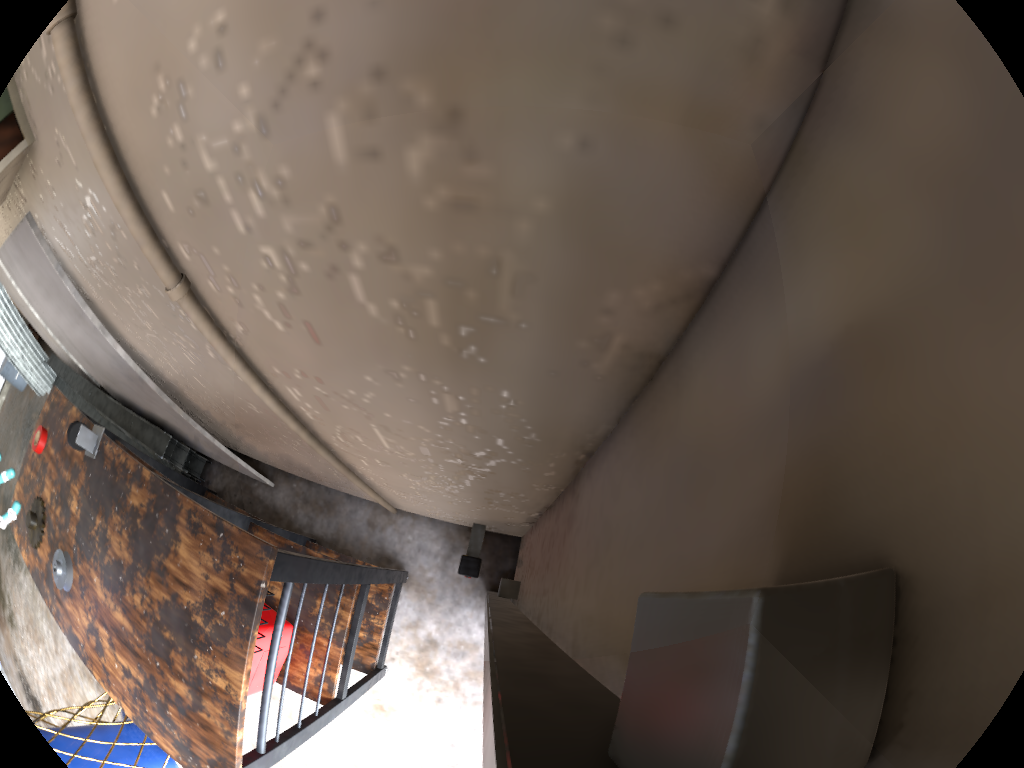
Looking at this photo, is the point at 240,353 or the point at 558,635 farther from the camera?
the point at 240,353

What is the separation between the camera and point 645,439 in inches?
9.24

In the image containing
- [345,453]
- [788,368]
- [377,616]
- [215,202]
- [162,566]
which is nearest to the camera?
[788,368]

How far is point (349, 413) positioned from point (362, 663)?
2.936 feet

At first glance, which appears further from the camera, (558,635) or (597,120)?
(558,635)

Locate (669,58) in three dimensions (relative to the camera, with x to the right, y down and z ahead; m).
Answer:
(0.057, -0.117, 0.080)

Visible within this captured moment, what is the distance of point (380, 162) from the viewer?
0.139 m

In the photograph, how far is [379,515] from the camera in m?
1.092

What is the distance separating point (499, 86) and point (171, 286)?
0.338 m

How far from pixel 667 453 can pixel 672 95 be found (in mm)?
183

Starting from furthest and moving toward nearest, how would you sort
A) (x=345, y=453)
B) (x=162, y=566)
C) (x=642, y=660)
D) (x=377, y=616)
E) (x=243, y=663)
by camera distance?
(x=377, y=616)
(x=345, y=453)
(x=162, y=566)
(x=243, y=663)
(x=642, y=660)

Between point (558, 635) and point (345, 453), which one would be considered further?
point (345, 453)

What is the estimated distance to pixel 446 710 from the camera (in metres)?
0.763

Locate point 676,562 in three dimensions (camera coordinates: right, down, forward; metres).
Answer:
(0.081, 0.088, 0.146)

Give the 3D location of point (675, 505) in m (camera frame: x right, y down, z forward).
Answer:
(0.087, 0.064, 0.166)

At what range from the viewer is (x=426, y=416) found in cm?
38.0

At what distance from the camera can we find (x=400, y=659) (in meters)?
0.844

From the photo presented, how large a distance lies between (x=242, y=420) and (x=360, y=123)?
775 mm

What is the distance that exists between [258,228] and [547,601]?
524 mm

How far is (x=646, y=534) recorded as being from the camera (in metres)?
0.192

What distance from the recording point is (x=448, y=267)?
194mm

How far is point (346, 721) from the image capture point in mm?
687

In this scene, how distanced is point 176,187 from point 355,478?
709mm
